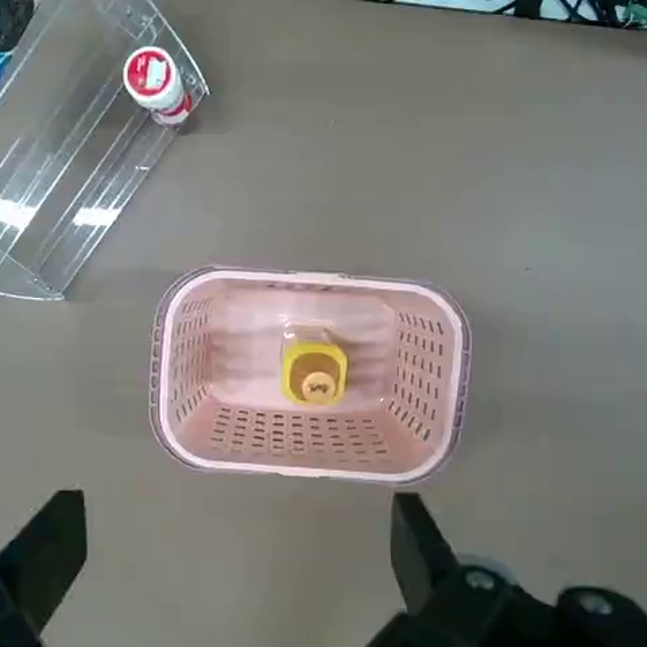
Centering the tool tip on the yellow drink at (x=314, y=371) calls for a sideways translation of 4.4 centimeters to the right.
